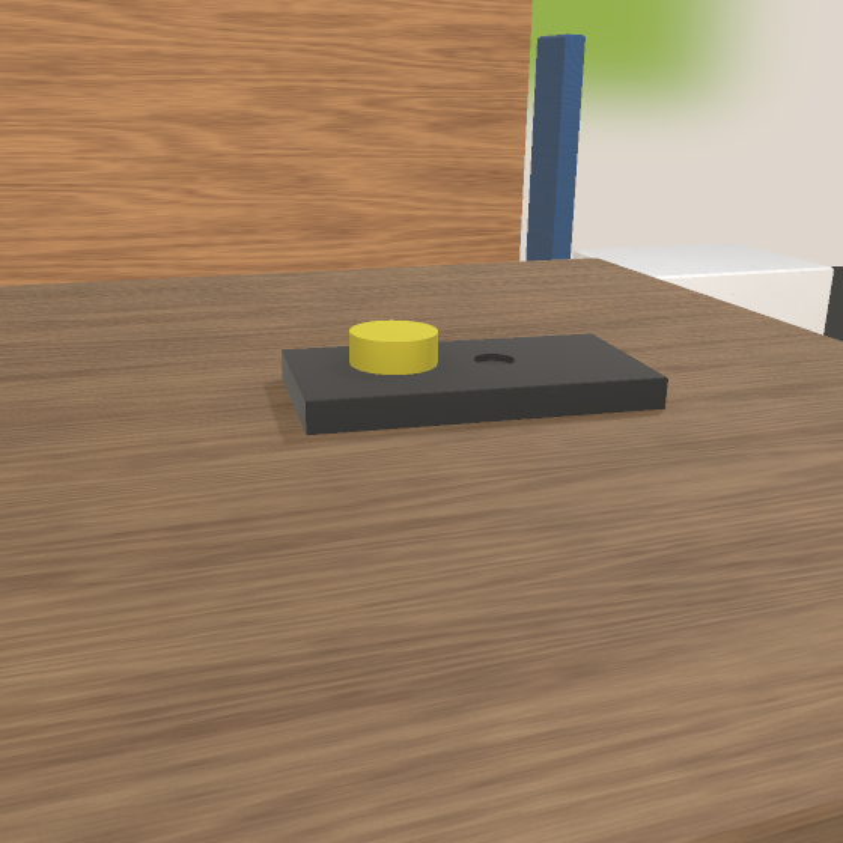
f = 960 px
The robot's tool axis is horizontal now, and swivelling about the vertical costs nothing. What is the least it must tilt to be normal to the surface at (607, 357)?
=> Approximately 90°
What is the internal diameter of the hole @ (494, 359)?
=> Approximately 0.021m
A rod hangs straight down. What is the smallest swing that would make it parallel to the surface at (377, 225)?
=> Approximately 0°
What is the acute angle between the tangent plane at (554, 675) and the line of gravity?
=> Approximately 90°
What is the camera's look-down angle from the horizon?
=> Approximately 19°
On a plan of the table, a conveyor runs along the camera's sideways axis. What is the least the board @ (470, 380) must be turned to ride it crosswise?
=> Approximately 75°
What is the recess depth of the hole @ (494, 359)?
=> Approximately 0.004m
